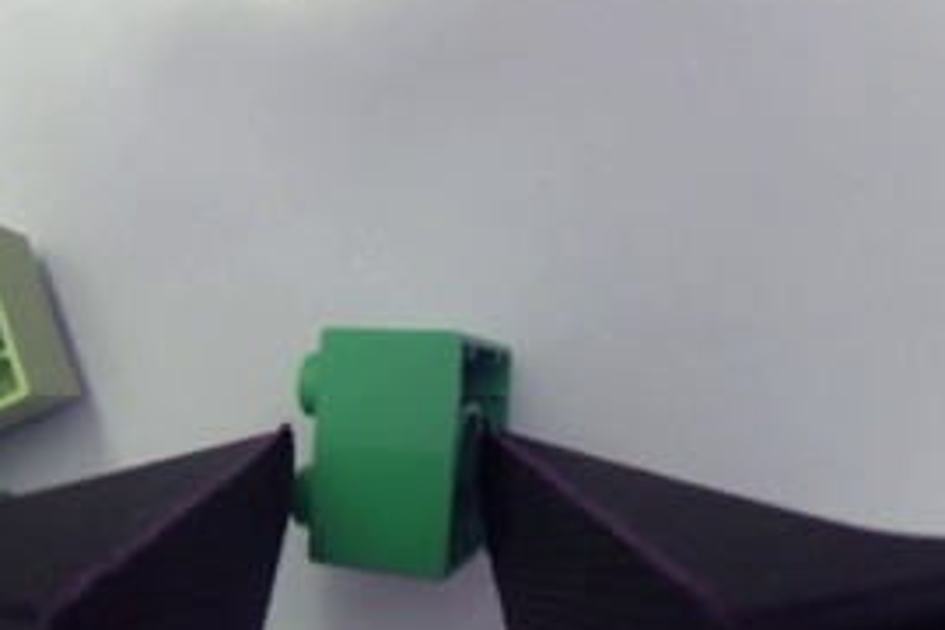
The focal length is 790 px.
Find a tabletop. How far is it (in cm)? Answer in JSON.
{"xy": [701, 124], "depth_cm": 13.5}
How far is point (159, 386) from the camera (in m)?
0.13
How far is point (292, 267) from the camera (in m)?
0.14
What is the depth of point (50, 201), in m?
0.14
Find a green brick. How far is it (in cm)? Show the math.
Location: (414, 428)
Edges: (396, 574), (407, 329)
Size in the image = sqrt((407 - 396)^2 + (574 - 329)^2) = 245 px
Physical size ≈ 3.2 cm
Depth = focal length * physical size / size in the image = 790 * 3.2 / 245 = 10.3 cm
